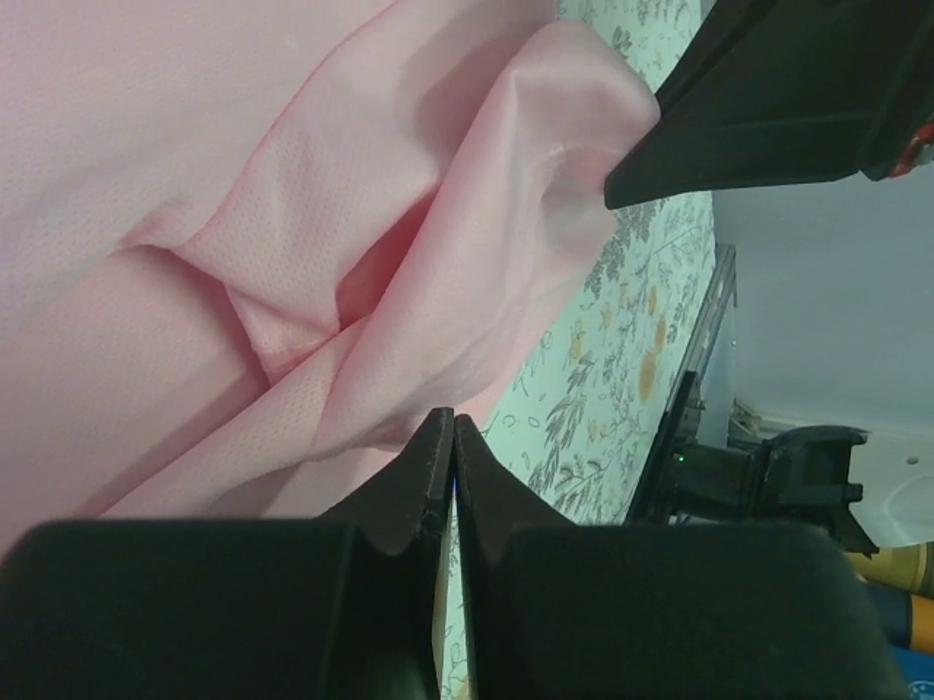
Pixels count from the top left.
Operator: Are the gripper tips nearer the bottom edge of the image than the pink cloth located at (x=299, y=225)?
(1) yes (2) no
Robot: (1) yes
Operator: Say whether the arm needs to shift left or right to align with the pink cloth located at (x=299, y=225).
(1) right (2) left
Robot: (2) left
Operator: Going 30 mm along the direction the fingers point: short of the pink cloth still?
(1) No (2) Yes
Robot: (1) No
